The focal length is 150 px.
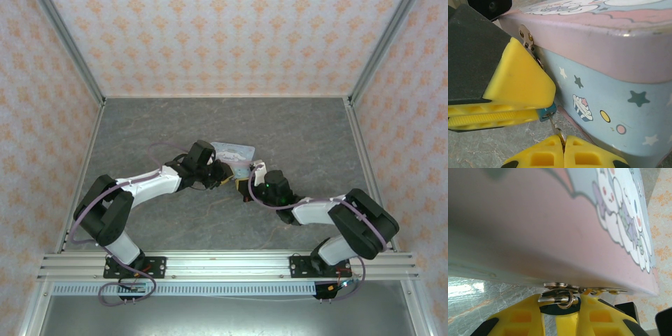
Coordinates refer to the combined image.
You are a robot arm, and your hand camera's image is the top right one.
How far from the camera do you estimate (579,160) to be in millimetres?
72

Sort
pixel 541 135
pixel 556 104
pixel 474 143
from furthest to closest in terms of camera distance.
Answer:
pixel 474 143
pixel 541 135
pixel 556 104

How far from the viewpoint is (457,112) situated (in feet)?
0.252

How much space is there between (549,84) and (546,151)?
0.037 meters

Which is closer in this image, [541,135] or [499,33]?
[499,33]

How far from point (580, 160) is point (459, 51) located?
2.94 inches

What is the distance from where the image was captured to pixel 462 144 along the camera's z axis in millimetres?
279

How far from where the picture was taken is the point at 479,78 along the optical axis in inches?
2.62

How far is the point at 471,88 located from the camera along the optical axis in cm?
6.4

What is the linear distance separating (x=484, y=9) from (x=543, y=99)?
0.099 meters

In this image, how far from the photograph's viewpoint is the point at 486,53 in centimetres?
7.3

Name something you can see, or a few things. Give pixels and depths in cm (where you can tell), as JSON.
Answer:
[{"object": "hasp", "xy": [526, 35], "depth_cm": 9.6}, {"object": "teal padlock", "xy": [545, 112], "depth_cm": 9.5}, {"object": "key", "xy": [554, 124]}]

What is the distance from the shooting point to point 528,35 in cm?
9.2

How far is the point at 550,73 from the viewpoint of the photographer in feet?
0.322

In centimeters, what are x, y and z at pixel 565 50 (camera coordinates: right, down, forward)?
(0.2, -1.4, 6.4)

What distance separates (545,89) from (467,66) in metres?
0.039

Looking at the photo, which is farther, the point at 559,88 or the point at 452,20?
the point at 559,88

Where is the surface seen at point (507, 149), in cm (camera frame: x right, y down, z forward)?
(-7.4, 9.3, 21.7)
